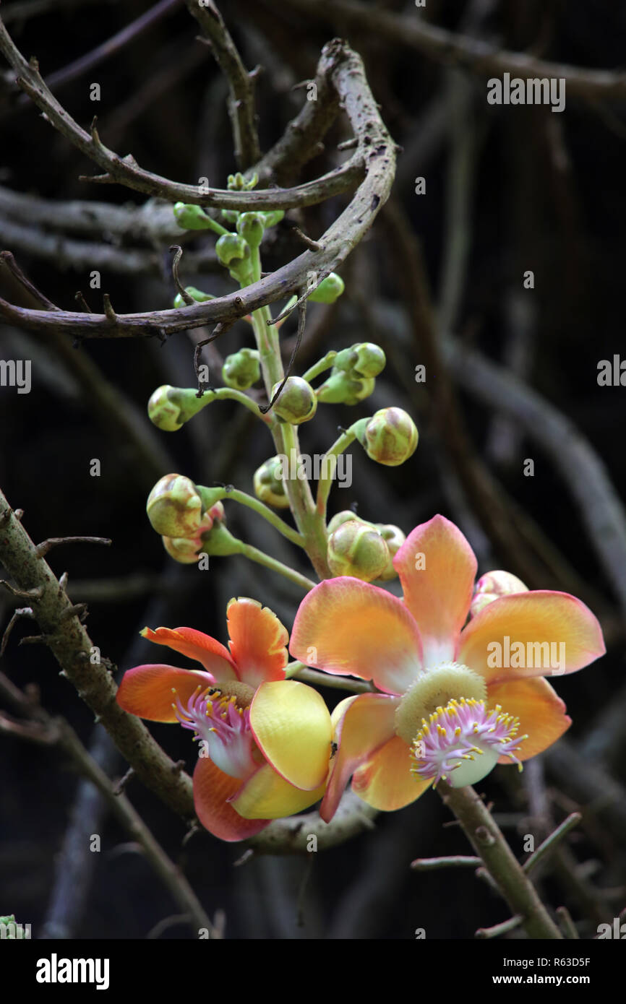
Prompt: Roughly how far is the yellow petal at x=293, y=731 from the flowering stem at x=288, y=438 in the actual scene? Tell me briefly.
Response: Roughly 3.1 inches in a straight line.

Prompt: I want to know how far the yellow petal at x=293, y=731 is from the camera. Tell me briefly.
Response: About 13.3 inches from the camera.

Prompt: How far are the surface at x=473, y=741 and the flower center disc at x=436, y=695 from each other? Tell me briefly.
Response: ~0.8 inches

Prompt: What's the distance to the twig at x=499, y=859 from the camera position? Answer in a sentence.
Response: It's about 15.2 inches away.

Prompt: depth from camera for the cluster of flowers at x=383, y=721
Tell me briefly.
Response: Estimated at 14.4 inches.

Prompt: Under 35 inches from the camera, the flower center disc at x=436, y=695?
Response: yes

Prompt: camera to the surface at x=473, y=741 distance pls
Tell me briefly.
Response: 13.7 inches from the camera.

